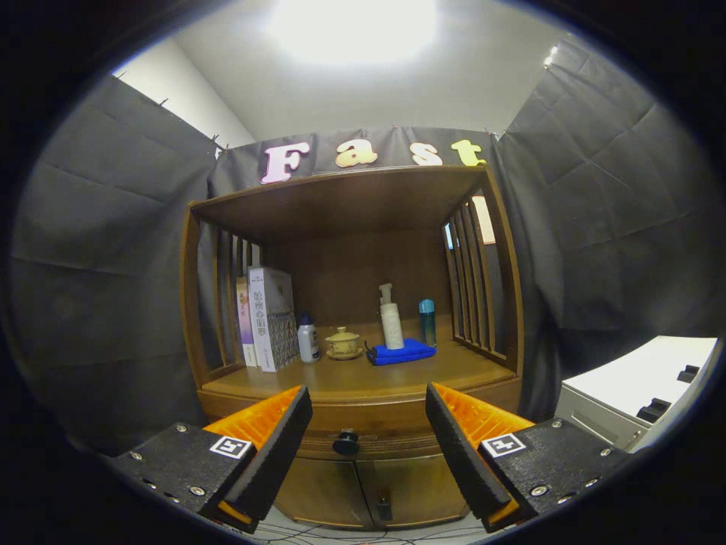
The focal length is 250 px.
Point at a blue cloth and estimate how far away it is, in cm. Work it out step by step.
Position in the image: (415, 350)
Opposite edges: (367, 356), (428, 346)
Span in pixels = sqrt((428 - 367)^2 + (356 - 346)^2) = 62 px
Real span: about 13.6 cm
Distance from the camera = focal length * real span / span in pixels = 250 * 13.6 / 62 = 54.8 cm
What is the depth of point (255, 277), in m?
0.48
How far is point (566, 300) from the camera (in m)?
0.79
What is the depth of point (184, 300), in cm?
33.5
